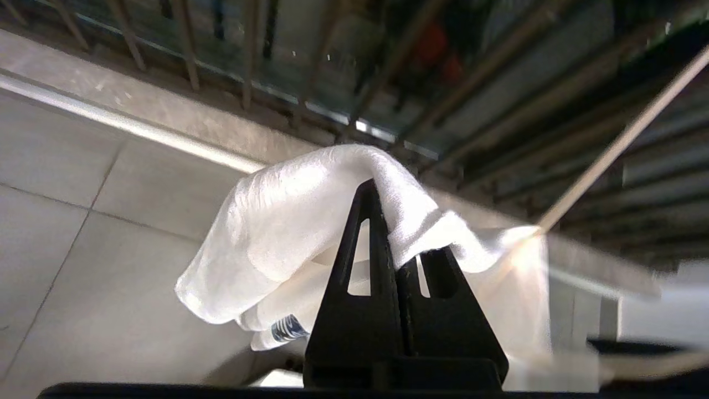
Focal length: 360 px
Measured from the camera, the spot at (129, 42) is 32.2 inches away.
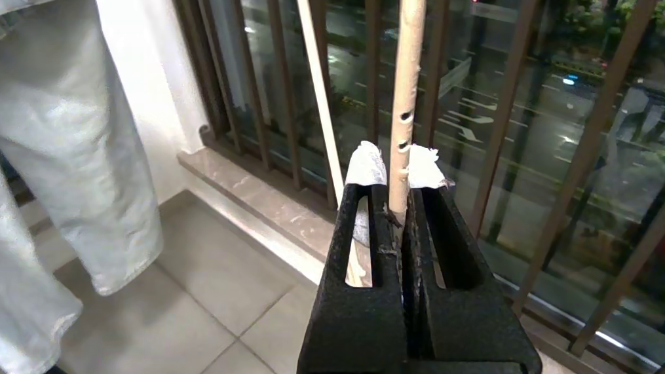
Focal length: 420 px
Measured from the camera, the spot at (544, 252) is 29.6 inches away.
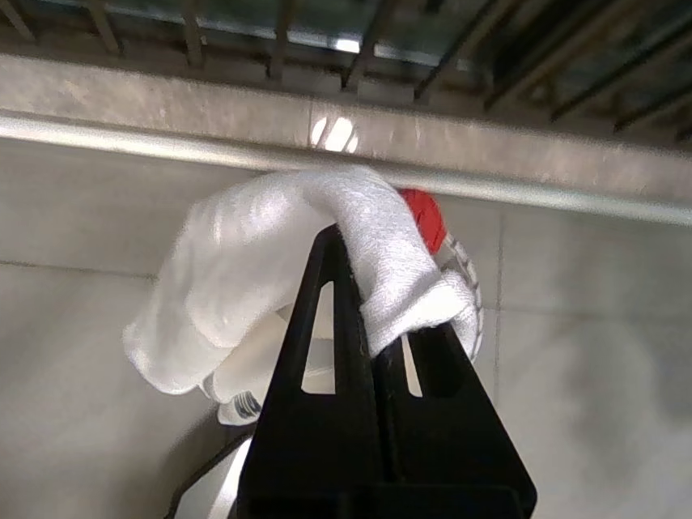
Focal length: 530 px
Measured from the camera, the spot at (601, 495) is 51.2 inches away.
